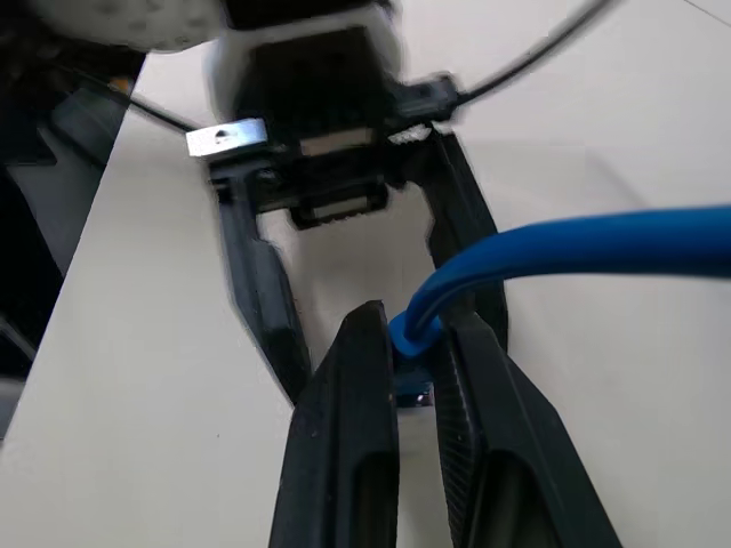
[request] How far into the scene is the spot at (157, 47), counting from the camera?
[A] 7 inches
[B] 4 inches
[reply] A
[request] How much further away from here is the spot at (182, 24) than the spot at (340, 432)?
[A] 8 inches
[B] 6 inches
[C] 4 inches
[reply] C
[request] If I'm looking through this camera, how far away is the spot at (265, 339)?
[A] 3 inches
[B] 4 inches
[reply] B
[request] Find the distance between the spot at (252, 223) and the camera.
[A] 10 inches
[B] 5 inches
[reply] B
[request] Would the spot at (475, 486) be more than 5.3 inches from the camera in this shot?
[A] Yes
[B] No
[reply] B
